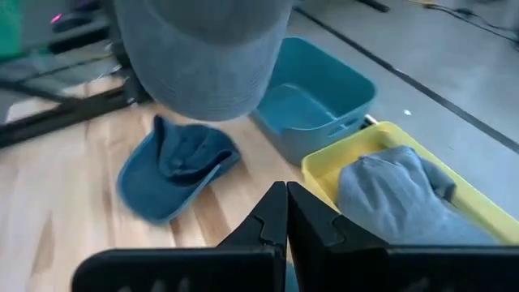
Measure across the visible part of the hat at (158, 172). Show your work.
Real span ≈ 20.5 cm
Opposite edges: (125, 202), (209, 127)
Span in pixels = √((209 - 125)² + (202 - 127)²) = 113 px
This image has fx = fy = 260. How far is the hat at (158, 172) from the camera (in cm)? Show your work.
Distance = focal length × real span / span in pixels = 260 × 20.5 / 113 = 47.2 cm
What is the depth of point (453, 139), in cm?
156.7
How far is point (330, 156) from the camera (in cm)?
44.7
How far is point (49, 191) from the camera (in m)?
0.504
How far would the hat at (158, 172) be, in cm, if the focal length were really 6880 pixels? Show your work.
Distance = focal length × real span / span in pixels = 6880 × 20.5 / 113 = 1248.1 cm
